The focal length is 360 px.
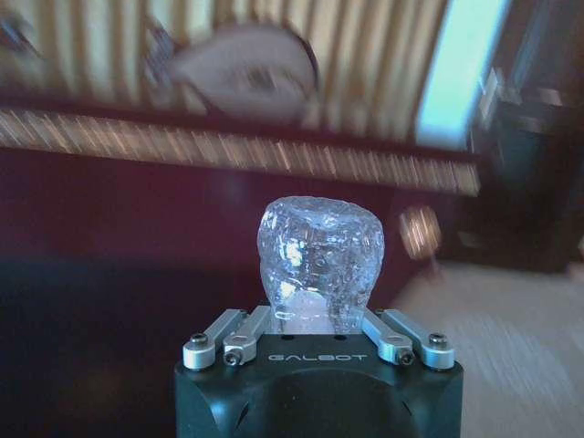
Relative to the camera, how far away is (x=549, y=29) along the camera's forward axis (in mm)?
1475

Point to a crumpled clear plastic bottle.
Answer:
(319, 260)
